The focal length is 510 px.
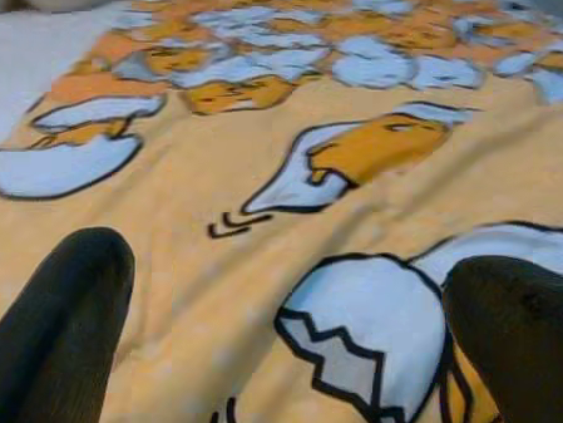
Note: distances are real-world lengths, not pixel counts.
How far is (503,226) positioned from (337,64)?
1.317 ft

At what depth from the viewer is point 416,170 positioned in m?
0.42

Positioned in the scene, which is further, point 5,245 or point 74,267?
point 5,245

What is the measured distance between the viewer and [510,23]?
0.85 metres

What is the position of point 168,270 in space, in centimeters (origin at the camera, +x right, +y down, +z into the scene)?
(-7.1, 3.7, 31.3)

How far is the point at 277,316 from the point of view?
0.30 m

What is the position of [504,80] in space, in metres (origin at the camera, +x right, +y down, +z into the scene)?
(0.263, -0.153, 0.617)

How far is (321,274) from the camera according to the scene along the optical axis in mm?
324

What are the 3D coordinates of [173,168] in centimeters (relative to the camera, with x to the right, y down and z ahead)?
(-9.5, -3.7, 44.2)

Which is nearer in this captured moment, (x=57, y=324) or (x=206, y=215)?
(x=57, y=324)

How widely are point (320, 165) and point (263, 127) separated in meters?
0.10

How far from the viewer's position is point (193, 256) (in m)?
0.33

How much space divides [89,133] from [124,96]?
0.11 m

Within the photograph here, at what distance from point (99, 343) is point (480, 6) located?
1023mm

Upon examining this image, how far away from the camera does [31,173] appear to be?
43.8 centimetres

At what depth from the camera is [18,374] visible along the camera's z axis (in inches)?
2.31

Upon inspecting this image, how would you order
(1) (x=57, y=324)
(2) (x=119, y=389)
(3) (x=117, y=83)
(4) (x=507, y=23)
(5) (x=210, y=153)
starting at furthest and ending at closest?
(4) (x=507, y=23) > (3) (x=117, y=83) > (5) (x=210, y=153) > (2) (x=119, y=389) > (1) (x=57, y=324)

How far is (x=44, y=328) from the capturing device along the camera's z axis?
0.07 m

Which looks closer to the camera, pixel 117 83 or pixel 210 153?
pixel 210 153

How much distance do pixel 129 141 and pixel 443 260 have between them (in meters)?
0.31

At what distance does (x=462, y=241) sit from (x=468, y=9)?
724 millimetres

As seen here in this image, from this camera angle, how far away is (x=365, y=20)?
90.4 cm

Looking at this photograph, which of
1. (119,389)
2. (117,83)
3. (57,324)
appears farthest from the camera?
(117,83)
